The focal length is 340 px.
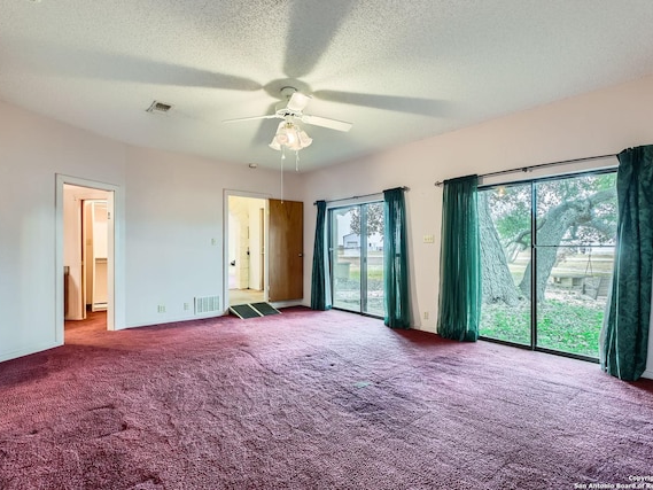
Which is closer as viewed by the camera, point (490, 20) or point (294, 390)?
point (490, 20)

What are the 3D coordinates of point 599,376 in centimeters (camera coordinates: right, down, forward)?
(245, 119, 318)

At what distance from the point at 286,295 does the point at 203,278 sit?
1.69 metres

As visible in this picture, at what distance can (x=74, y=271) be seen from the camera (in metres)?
5.31

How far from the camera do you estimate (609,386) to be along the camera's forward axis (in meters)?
2.99

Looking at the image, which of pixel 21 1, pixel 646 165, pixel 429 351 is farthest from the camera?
pixel 429 351

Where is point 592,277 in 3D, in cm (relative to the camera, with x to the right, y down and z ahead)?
(273, 33, 362)

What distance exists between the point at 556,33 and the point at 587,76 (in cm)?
93

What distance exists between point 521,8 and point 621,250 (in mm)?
2325

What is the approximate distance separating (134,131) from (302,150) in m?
2.29

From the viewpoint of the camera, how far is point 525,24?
2.36 m

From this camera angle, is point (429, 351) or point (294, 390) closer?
point (294, 390)

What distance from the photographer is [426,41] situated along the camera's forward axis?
2514mm

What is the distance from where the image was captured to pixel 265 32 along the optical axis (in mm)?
2359

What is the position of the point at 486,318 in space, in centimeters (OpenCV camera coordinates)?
(201, 93, 440)

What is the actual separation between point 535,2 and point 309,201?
4.95 metres

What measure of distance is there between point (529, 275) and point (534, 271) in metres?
0.07

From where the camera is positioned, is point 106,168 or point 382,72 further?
point 106,168

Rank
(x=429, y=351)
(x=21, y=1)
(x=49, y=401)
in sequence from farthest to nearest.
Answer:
(x=429, y=351), (x=49, y=401), (x=21, y=1)

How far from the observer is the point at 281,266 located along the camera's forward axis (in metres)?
6.61

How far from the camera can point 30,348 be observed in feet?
12.0

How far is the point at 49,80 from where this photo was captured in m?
2.98

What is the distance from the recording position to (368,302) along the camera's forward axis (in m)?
5.90
